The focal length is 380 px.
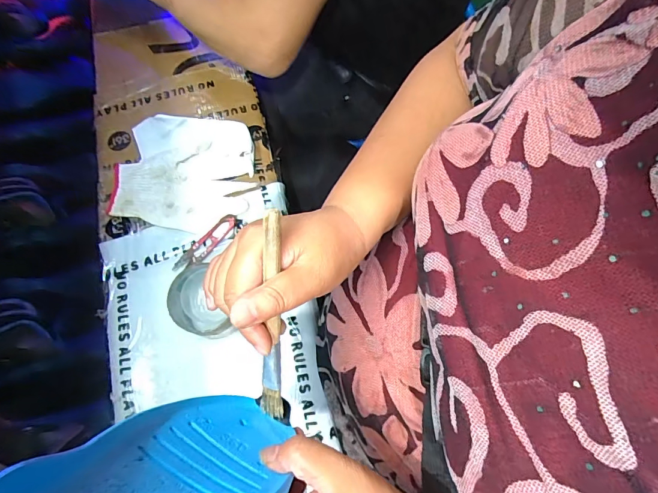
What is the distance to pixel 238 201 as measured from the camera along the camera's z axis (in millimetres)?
535

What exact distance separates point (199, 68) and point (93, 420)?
1.742 ft

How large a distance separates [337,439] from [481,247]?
0.334 metres

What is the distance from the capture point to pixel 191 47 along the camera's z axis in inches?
25.01

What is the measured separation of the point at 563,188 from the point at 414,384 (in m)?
0.172

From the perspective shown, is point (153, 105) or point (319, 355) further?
point (153, 105)

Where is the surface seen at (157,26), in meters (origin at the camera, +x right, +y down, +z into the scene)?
(-0.288, -0.371, 0.647)

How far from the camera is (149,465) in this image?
0.200m

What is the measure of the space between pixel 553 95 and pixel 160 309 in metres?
0.466

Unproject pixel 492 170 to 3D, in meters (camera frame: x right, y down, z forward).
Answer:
(0.087, -0.040, 0.205)

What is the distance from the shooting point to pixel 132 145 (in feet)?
1.873

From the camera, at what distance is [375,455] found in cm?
33.2

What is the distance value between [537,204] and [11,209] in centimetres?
64.7

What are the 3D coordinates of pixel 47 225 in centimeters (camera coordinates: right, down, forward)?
(-41.5, -3.1, 56.8)

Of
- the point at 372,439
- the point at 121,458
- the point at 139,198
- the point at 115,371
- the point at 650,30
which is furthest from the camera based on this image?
the point at 139,198

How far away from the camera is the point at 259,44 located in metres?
0.488

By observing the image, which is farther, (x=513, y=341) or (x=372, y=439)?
(x=372, y=439)

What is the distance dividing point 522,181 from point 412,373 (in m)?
0.159

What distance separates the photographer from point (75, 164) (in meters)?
0.628

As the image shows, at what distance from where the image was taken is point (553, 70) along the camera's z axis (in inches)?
7.45

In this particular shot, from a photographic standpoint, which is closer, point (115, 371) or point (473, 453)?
point (473, 453)

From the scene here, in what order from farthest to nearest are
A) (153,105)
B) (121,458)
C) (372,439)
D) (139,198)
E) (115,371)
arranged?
(153,105), (139,198), (115,371), (372,439), (121,458)

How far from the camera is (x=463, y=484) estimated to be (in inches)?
7.60
